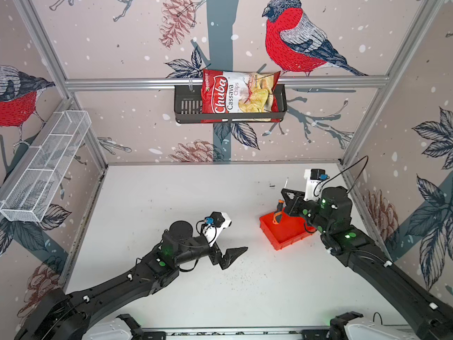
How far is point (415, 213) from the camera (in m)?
0.85
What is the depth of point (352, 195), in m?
1.13
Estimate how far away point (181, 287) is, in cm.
86.6
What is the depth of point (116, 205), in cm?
108.8
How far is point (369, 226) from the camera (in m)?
1.04
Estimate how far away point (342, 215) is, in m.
0.59
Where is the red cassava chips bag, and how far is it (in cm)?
(236, 94), 89.0 cm
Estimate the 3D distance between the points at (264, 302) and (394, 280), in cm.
44.3
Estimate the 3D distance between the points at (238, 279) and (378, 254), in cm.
46.2
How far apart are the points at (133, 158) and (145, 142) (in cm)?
11.7
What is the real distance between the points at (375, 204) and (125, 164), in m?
1.15
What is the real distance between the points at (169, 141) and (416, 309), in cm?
101.9
